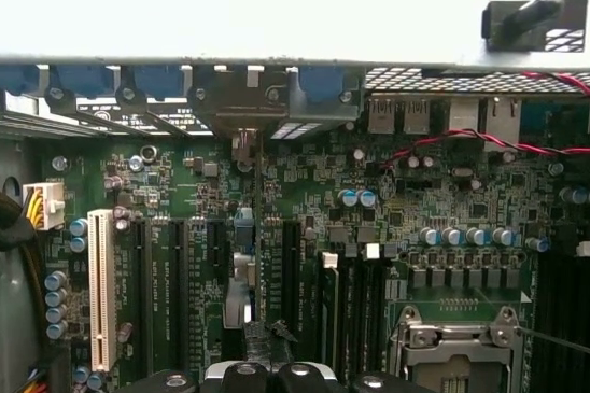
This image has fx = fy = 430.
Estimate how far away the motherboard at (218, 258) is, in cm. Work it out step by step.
True span ≈ 27.3 cm
Endpoints: (46, 257), (536, 262)
Apparent span = √((536 - 46)² + (262 - 257)²) = 490 px
Distance from the camera = focal length × true span / apparent span = 430 × 27.3 / 490 = 24.0 cm
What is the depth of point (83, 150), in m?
0.228
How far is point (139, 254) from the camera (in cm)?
23.0
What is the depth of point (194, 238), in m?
0.233
